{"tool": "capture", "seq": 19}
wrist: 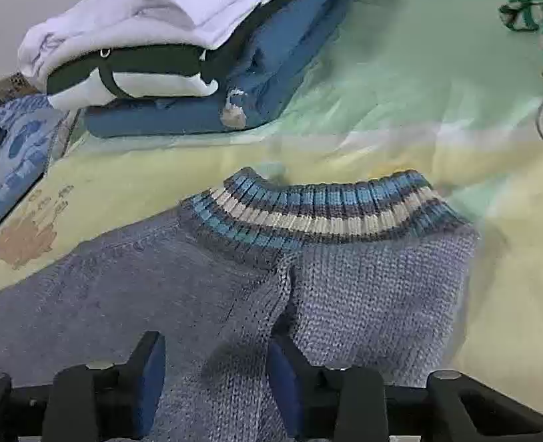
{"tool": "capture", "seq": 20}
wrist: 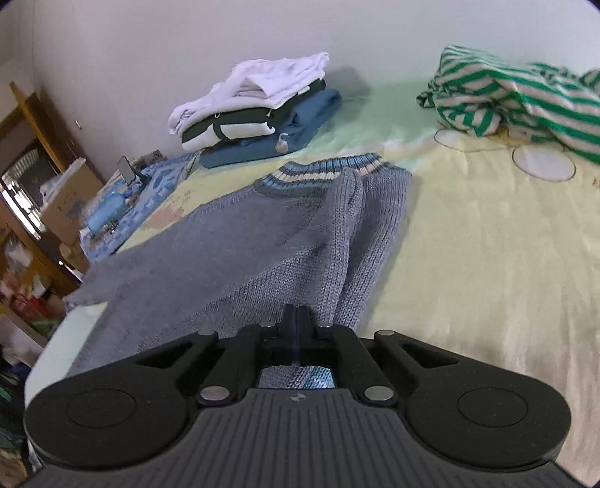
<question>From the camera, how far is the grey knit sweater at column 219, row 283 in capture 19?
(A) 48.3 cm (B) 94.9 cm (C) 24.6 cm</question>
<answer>(C) 24.6 cm</answer>
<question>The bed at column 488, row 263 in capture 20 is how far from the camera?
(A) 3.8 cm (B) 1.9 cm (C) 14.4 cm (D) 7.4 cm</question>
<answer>(C) 14.4 cm</answer>
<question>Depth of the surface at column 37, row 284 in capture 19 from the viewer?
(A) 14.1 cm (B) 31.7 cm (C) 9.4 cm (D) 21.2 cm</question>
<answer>(B) 31.7 cm</answer>
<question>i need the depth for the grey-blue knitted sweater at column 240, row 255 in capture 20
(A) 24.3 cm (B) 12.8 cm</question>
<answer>(A) 24.3 cm</answer>
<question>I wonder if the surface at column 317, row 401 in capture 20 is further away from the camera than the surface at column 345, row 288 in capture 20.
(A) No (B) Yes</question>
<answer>(A) No</answer>
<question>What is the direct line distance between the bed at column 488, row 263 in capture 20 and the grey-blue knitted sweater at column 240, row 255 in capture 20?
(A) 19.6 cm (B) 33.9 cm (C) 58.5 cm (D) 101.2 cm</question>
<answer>(A) 19.6 cm</answer>
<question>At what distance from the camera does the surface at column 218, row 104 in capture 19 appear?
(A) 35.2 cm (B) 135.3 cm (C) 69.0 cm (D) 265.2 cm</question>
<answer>(A) 35.2 cm</answer>
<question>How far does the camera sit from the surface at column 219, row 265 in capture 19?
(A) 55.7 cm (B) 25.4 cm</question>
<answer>(B) 25.4 cm</answer>
